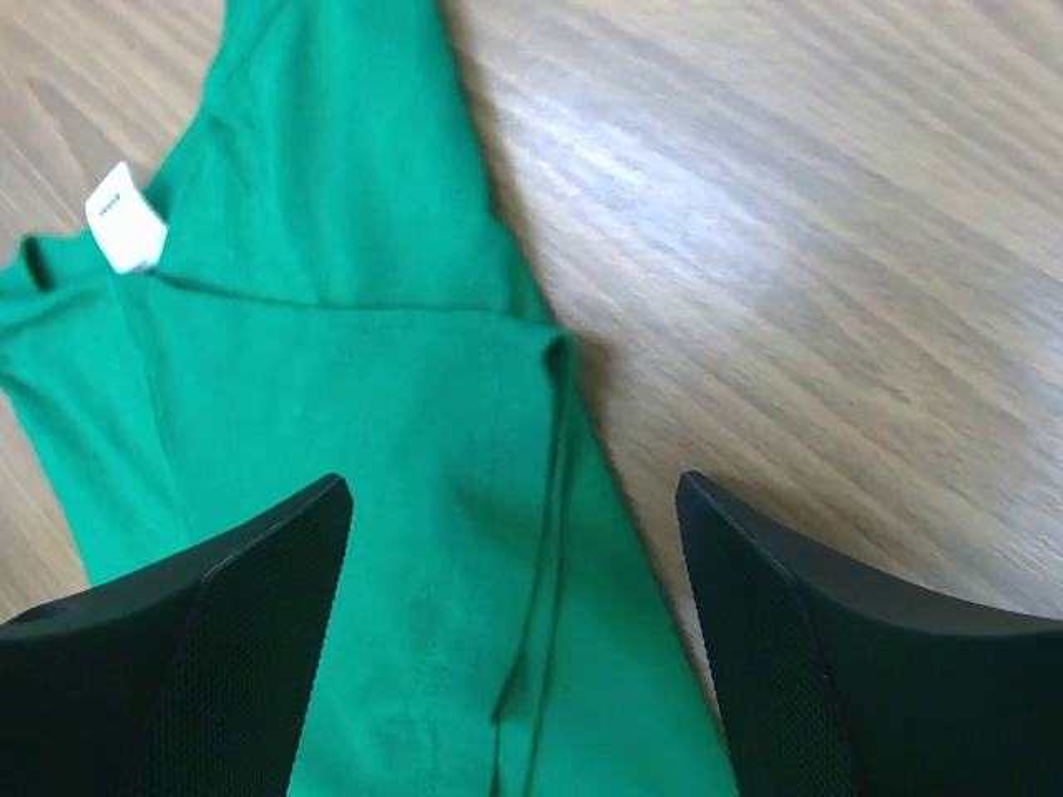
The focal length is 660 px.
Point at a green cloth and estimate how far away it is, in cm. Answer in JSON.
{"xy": [341, 316], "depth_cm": 18.6}
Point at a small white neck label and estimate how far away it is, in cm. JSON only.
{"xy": [127, 228], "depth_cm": 22.0}
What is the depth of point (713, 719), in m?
0.158
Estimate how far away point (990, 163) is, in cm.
11.8
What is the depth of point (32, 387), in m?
0.269
